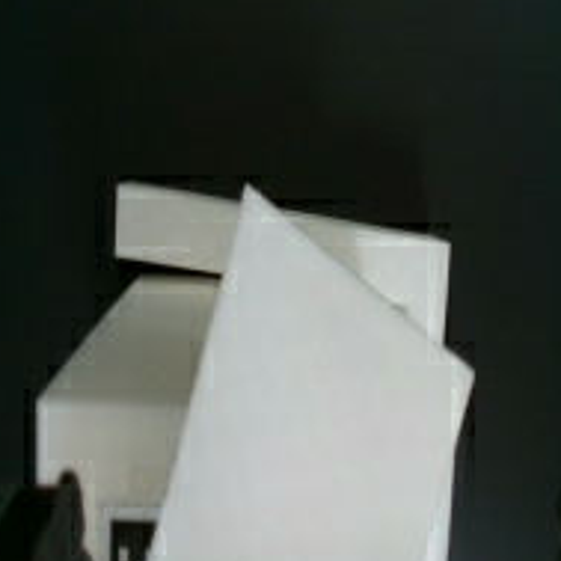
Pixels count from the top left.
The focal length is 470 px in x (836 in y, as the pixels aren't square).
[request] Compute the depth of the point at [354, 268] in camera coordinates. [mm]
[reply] 243
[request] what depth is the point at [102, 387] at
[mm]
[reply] 138
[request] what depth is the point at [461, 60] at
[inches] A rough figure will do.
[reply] 10
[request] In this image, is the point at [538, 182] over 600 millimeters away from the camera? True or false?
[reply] False
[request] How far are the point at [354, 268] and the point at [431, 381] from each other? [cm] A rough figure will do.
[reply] 14
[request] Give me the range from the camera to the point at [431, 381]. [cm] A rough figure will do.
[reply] 11
